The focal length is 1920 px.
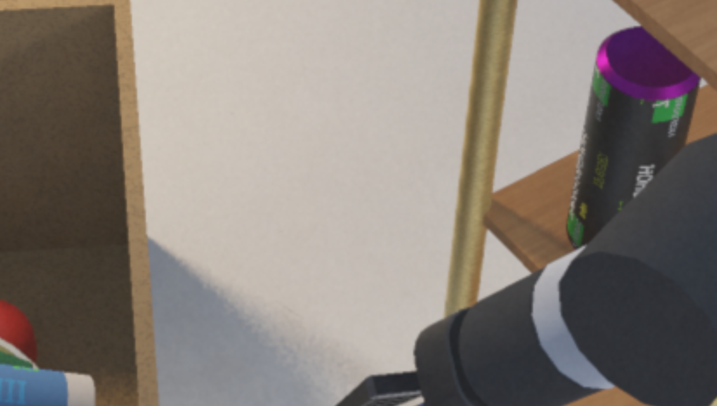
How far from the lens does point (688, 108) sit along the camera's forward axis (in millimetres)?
952

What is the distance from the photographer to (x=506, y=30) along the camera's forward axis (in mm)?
958

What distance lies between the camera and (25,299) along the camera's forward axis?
4.215 ft

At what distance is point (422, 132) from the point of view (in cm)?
141.0

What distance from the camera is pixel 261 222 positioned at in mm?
1344

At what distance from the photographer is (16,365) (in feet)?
3.513

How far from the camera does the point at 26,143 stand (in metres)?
1.239

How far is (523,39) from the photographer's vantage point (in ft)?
4.868
